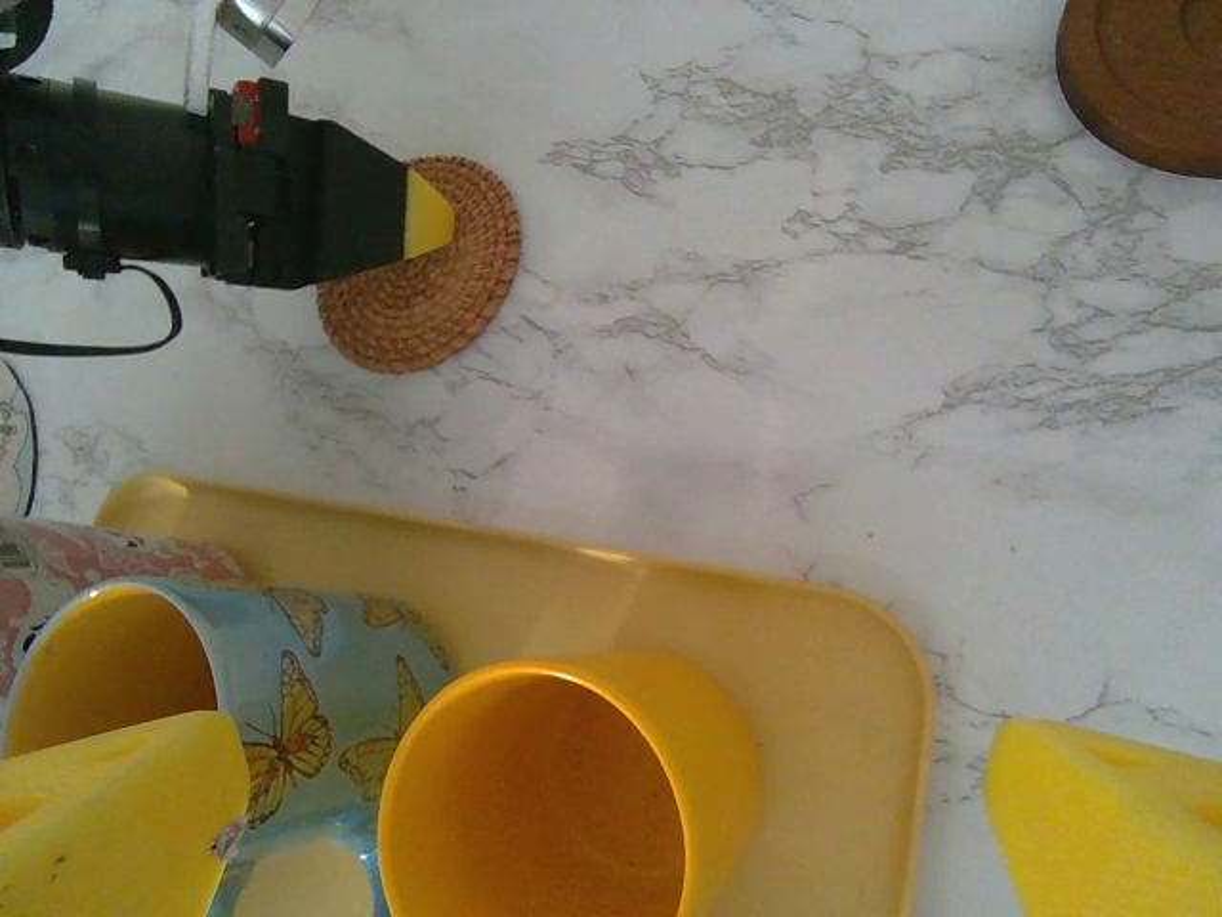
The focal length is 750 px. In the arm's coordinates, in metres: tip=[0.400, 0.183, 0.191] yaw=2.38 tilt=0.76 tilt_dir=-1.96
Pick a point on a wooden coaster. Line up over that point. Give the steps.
Wooden coaster: at (401, 316)
Spot straight below the gripper: (787, 705)
Offset right in the image ≈ -0.160 m
Offset up in the image ≈ 0.165 m
Image right, in the arm's axes = (cos(yaw), sin(yaw)) = (cos(2.38), sin(2.38)) = (-0.724, 0.690)
Image up, in the arm's axes = (-sin(yaw), cos(yaw)) = (-0.690, -0.724)
Move = offset right · image right + offset up · image up = -0.160 · (-0.724, 0.690) + 0.165 · (-0.690, -0.724) = (0.002, -0.230) m
Goal = tip + move = (0.400, 0.183) + (0.002, -0.230) = (0.402, -0.047) m
Distance to move = √(0.002² + (-0.230)²) = 0.230 m
Lined up already (within 0.02 m)? 0.230 ≥ 0.02, so no
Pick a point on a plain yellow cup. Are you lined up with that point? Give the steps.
Plain yellow cup: at (583, 784)
Spot straight below the gripper: (787, 705)
Offset right in the image ≈ -0.071 m
Offset up in the image ≈ -0.027 m
Image right, in the arm's axes = (cos(yaw), sin(yaw)) = (cos(2.38), sin(2.38)) = (-0.724, 0.690)
Image up, in the arm's axes = (-sin(yaw), cos(yaw)) = (-0.690, -0.724)
Move = offset right · image right + offset up · image up = -0.071 · (-0.724, 0.690) + (-0.027) · (-0.690, -0.724) = (0.070, -0.029) m
Goal = tip + move = (0.400, 0.183) + (0.070, -0.029) = (0.470, 0.154) m
Distance to move = √(0.070² + (-0.029)²) = 0.076 m
Lined up (within 0.02 m)? 0.076 ≥ 0.02, so no
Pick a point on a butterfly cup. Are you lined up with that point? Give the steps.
Butterfly cup: at (319, 677)
Spot straight below the gripper: (787, 705)
Offset right in the image ≈ -0.125 m
Offset up in the image ≈ 0.008 m
Image right, in the arm's axes = (cos(yaw), sin(yaw)) = (cos(2.38), sin(2.38)) = (-0.724, 0.690)
Image up, in the arm's axes = (-sin(yaw), cos(yaw)) = (-0.690, -0.724)
Move = offset right · image right + offset up · image up = -0.125 · (-0.724, 0.690) + 0.008 · (-0.690, -0.724) = (0.085, -0.092) m
Goal = tip + move = (0.400, 0.183) + (0.085, -0.092) = (0.485, 0.091) m
Distance to move = √(0.085² + (-0.092)²) = 0.125 m
Lined up (within 0.02 m)? 0.125 ≥ 0.02, so no
